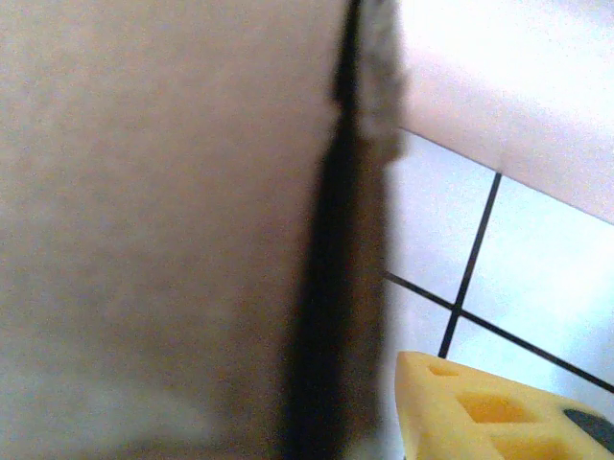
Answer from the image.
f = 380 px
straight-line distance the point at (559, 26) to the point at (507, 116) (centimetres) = 4.7
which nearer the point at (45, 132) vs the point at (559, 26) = point at (559, 26)
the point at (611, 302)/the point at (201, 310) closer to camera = point at (201, 310)
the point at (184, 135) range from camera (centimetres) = 21.5
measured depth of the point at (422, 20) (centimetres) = 18.3
